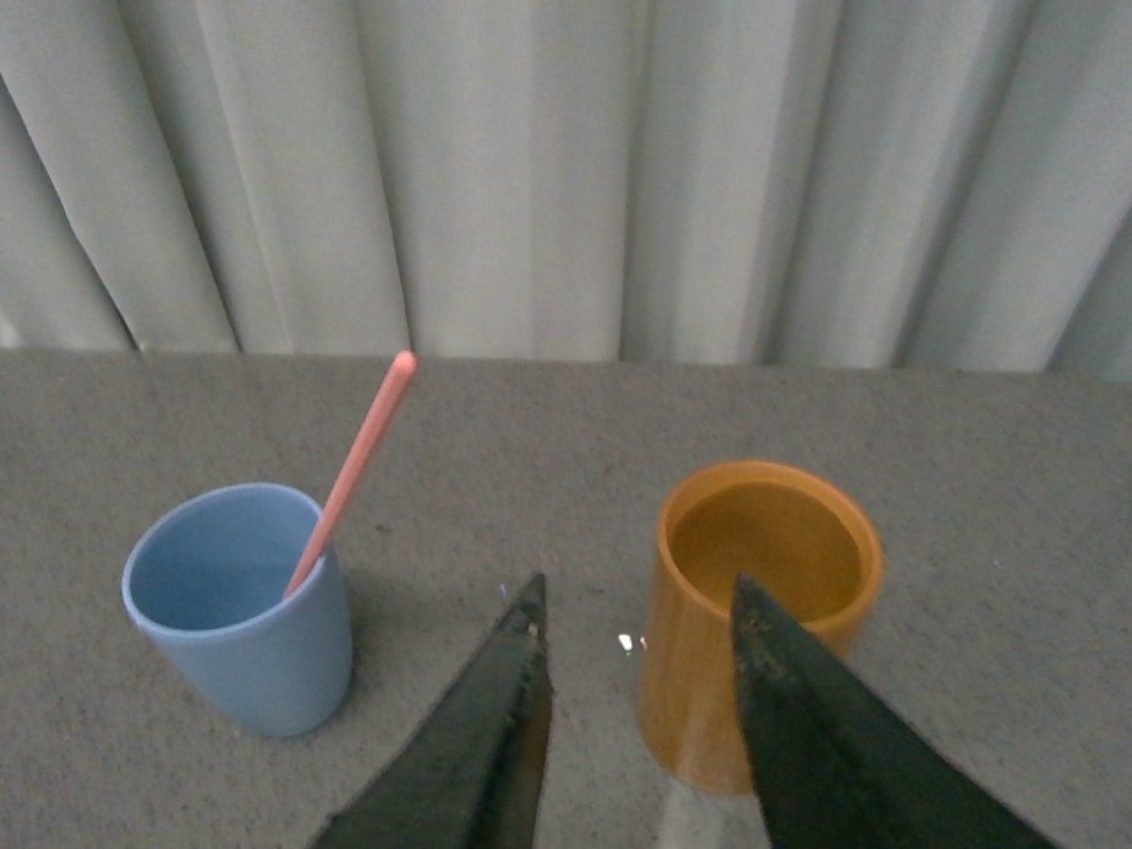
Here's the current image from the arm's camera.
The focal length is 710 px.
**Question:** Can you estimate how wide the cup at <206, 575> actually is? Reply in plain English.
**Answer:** Looks like 7.5 centimetres.

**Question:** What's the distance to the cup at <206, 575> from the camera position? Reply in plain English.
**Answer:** I'd estimate 31.2 centimetres.

